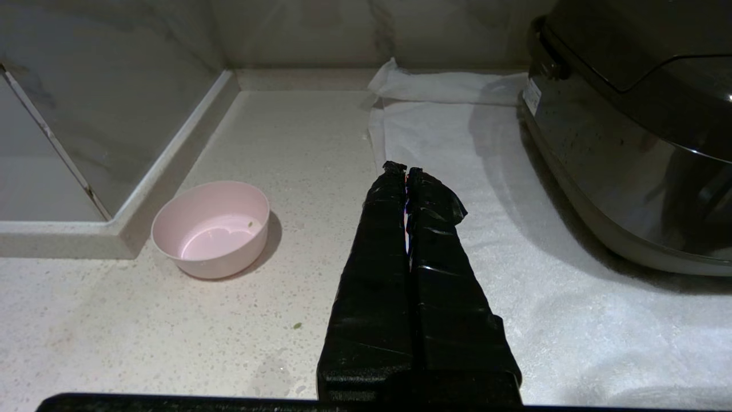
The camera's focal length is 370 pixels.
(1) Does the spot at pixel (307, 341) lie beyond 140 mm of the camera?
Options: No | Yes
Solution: Yes
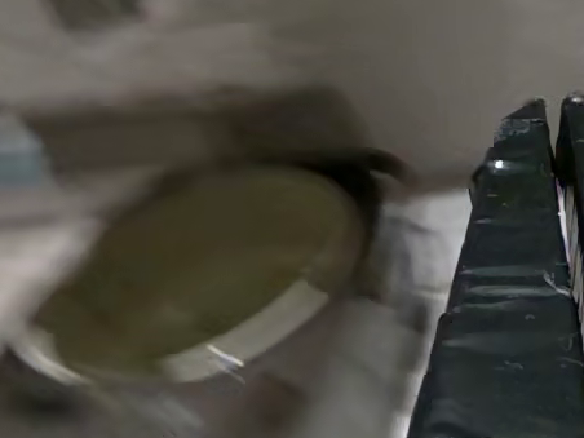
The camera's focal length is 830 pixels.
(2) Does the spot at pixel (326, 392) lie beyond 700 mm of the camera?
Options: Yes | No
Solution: No
